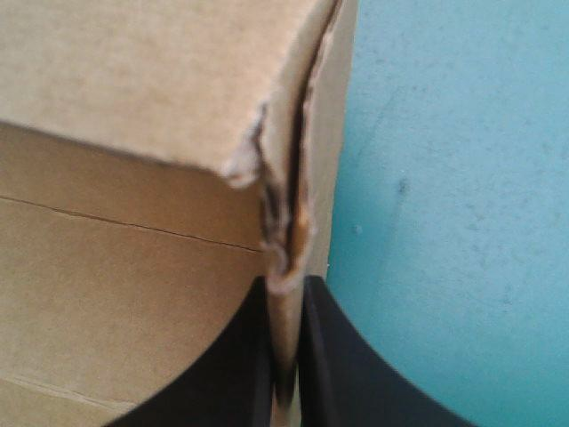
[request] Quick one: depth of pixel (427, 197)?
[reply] Its depth is about 26.3cm.
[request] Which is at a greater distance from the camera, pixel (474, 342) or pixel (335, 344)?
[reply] The more distant is pixel (474, 342).
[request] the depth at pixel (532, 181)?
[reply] It's about 25.5cm away.
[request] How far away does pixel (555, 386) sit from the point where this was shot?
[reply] About 25.4cm.
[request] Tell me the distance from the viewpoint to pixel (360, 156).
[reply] About 26.8cm from the camera.
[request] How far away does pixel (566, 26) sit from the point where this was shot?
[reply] 25.4cm.
